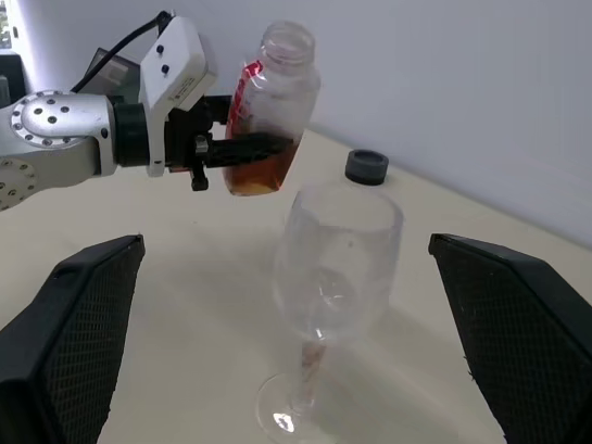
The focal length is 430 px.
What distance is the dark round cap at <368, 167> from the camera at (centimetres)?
62.1 centimetres

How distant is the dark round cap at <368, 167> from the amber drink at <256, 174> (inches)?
12.4 inches

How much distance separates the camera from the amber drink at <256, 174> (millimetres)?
358 millimetres

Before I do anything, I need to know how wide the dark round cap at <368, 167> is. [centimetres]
5.8 centimetres

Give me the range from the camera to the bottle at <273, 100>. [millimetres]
306 millimetres

